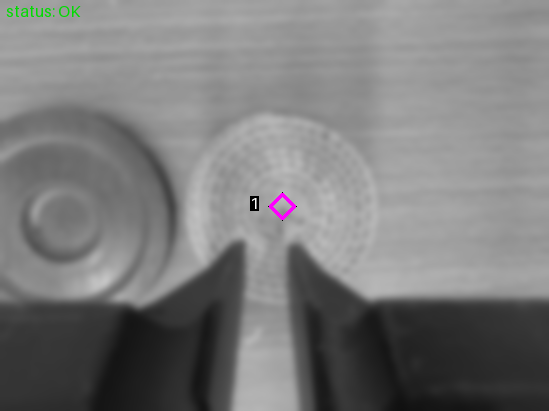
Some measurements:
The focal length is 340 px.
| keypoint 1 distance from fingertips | 29 millimetres |
